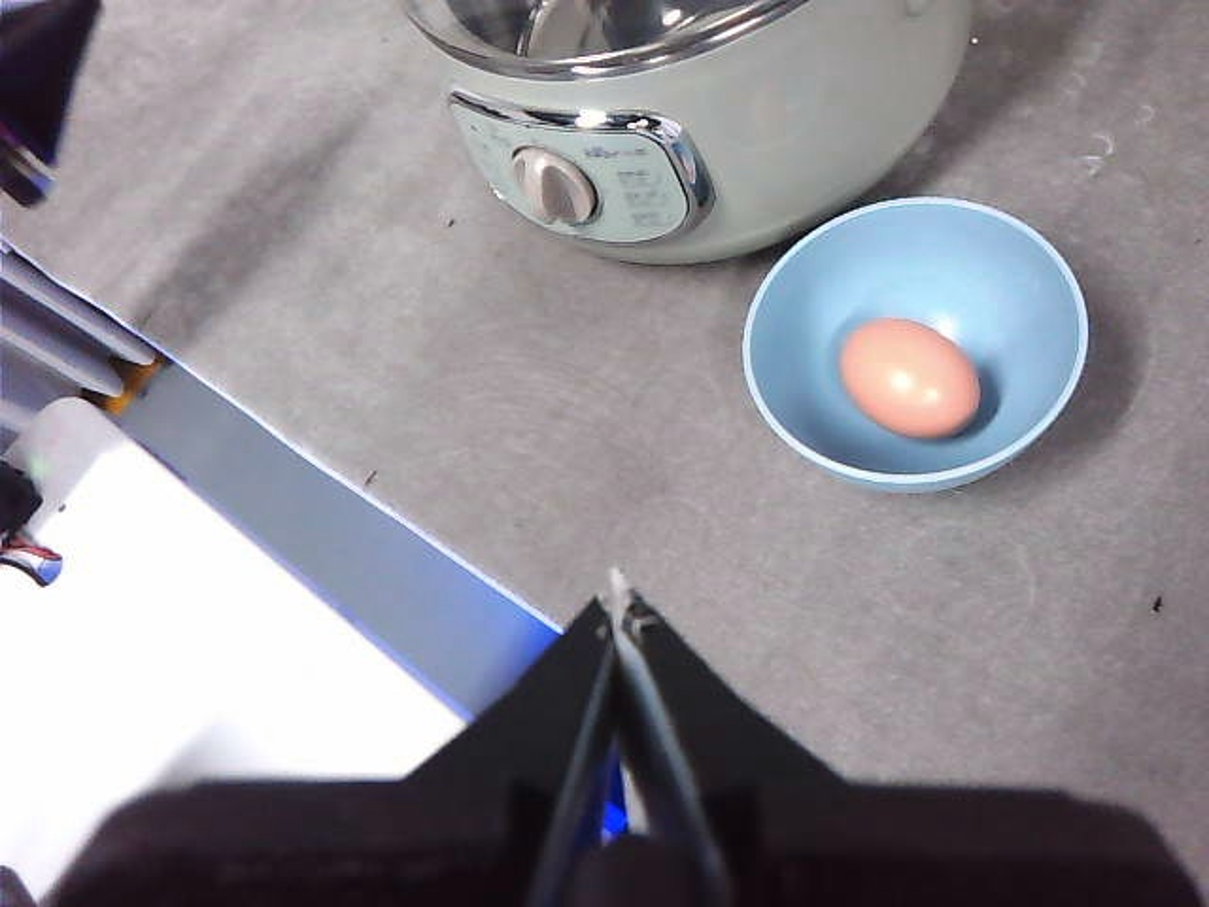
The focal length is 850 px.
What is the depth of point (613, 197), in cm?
35.5
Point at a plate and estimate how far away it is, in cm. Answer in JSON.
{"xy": [813, 378], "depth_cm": 36.3}
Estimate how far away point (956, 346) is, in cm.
33.8
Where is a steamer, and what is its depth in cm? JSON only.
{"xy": [756, 133], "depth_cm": 33.0}
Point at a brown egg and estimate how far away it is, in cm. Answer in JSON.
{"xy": [911, 375], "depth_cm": 33.2}
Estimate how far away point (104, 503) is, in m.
0.486
